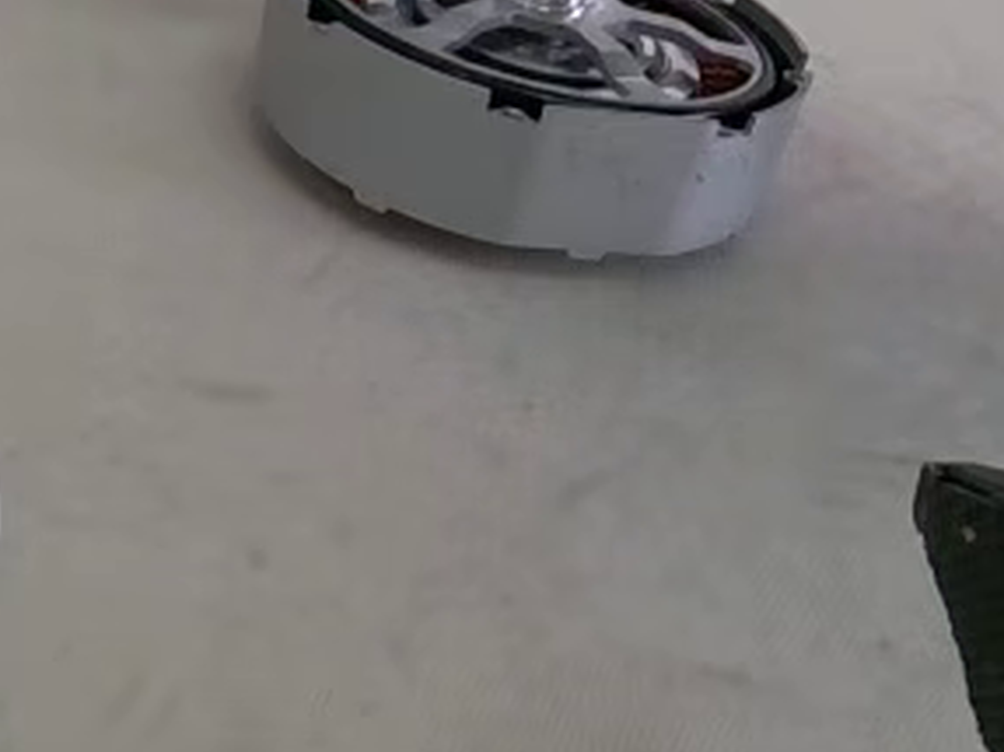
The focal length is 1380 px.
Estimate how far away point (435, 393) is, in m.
0.189
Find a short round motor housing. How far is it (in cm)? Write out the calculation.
Pixel: (508, 85)
Edges: (265, 21), (785, 146)
Size in the image = √((785 - 265)² + (146 - 21)²) = 535 px
True size ≈ 8.8 cm
Depth = focal length · true size / size in the image = 1380 · 8.8 / 535 = 22.7 cm
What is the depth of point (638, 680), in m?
0.152
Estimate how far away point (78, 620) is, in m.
0.146
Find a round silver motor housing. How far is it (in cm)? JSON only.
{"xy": [495, 162], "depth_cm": 21.3}
